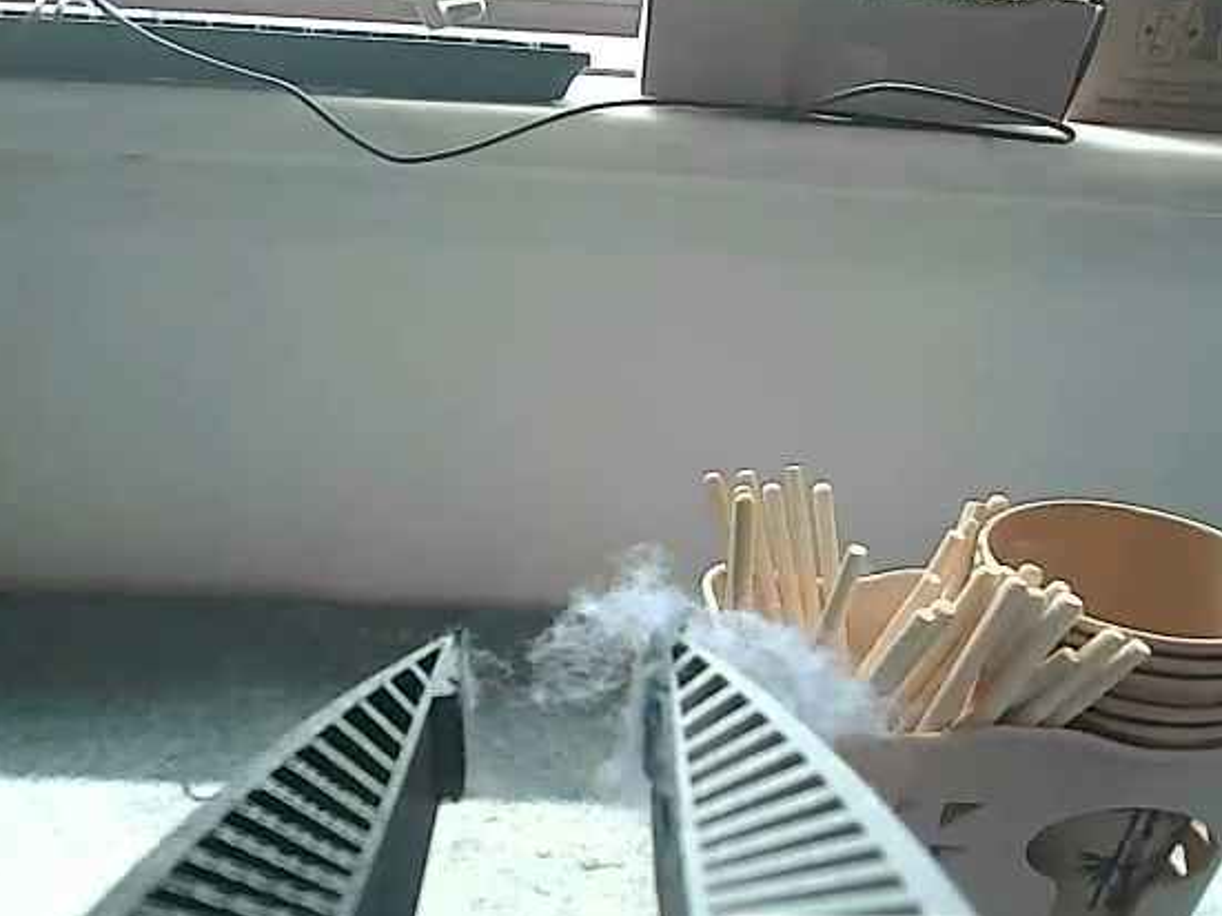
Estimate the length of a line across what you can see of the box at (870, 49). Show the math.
Physical size ≈ 18.8 cm
Edges: (645, 34), (1088, 64)
Size in the image = sqrt((1088 - 645)^2 + (64 - 34)^2) = 444 px
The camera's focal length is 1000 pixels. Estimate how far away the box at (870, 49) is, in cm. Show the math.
Depth = focal length * physical size / size in the image = 1000 * 18.8 / 444 = 42.3 cm
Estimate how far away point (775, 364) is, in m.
0.50
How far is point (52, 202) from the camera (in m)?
0.47
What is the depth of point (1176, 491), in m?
0.53
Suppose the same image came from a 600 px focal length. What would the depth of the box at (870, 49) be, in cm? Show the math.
Depth = focal length * physical size / size in the image = 600 * 18.8 / 444 = 25.4 cm
